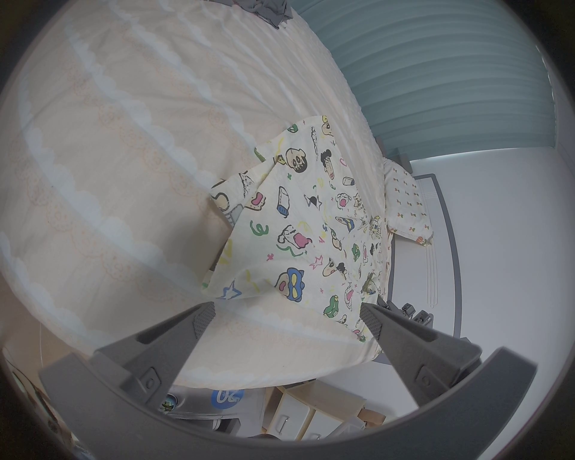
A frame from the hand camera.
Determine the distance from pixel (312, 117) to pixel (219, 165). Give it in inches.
8.8
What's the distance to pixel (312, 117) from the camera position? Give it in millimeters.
252
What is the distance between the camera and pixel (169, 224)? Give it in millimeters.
100
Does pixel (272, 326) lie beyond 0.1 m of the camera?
Yep.
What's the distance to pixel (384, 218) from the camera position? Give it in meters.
0.818
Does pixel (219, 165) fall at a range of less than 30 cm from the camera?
Yep.
